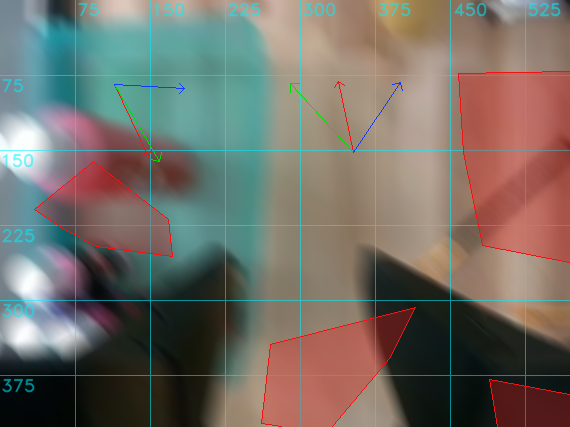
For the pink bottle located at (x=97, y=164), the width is 4.5 cm.
